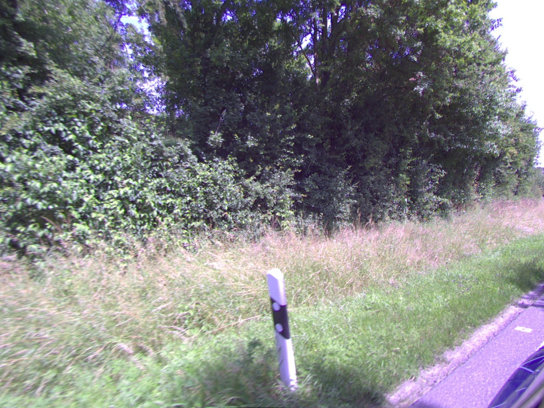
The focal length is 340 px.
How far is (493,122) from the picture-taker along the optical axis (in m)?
13.1

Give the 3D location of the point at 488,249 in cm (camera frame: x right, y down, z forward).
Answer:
(648, 131, 1042)

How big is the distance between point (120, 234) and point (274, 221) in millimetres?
3734

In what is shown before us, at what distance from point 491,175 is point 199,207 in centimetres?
2071

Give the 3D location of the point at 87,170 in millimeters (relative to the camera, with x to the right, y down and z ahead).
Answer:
(-2972, -521, 5302)

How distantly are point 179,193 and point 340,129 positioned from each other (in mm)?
6327

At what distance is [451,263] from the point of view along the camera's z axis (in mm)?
8330

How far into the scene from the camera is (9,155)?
13.9 feet

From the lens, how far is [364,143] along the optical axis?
11.0 meters

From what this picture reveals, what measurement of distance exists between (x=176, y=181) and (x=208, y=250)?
1418 millimetres

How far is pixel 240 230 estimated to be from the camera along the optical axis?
24.3ft

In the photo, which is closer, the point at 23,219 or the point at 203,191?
the point at 23,219

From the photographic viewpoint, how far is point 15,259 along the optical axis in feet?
15.3

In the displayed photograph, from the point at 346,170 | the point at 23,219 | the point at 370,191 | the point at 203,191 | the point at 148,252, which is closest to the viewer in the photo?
the point at 23,219

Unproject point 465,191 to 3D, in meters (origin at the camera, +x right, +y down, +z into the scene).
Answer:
(9.74, -0.60, 17.42)

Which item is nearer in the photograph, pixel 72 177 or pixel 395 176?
pixel 72 177

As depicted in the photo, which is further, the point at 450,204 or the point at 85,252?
the point at 450,204

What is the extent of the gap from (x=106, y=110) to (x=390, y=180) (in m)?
9.78

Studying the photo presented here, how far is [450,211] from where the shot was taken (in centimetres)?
1566

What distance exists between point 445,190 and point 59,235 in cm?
1470

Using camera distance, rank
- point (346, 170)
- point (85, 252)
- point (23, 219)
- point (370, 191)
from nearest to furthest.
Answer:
point (23, 219) → point (85, 252) → point (346, 170) → point (370, 191)

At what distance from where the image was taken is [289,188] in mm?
9046

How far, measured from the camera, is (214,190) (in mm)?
6884
